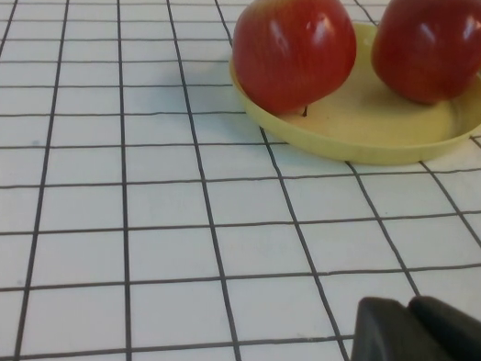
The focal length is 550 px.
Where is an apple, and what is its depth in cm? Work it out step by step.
Pixel: (294, 48)
Edges: (232, 54), (355, 54)
Size in pixels = 355 - 232 = 123 px
Real size: about 7.9 cm
Distance from the camera = focal length * real size / size in pixels = 550 * 7.9 / 123 = 35.3 cm
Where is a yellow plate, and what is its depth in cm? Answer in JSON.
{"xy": [363, 124], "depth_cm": 38.4}
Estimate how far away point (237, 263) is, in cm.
28.7
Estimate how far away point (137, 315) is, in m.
0.260
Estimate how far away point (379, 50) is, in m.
0.386
